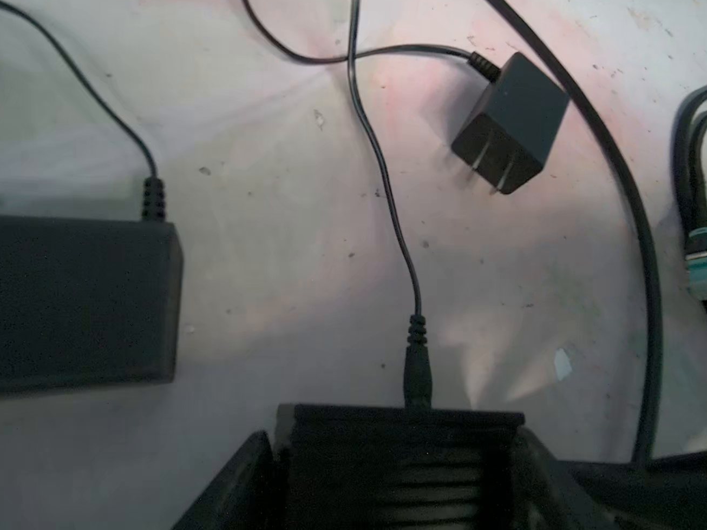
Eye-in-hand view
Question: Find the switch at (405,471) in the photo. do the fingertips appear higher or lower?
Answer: higher

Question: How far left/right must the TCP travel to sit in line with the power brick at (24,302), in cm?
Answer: left 7.3 cm

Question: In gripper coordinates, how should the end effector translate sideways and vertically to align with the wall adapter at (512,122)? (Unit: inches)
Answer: right 2.1 in, up 2.3 in

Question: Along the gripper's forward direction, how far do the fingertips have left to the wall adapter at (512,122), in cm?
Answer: approx. 9.1 cm

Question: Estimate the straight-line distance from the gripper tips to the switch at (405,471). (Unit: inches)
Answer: approx. 0.4 in

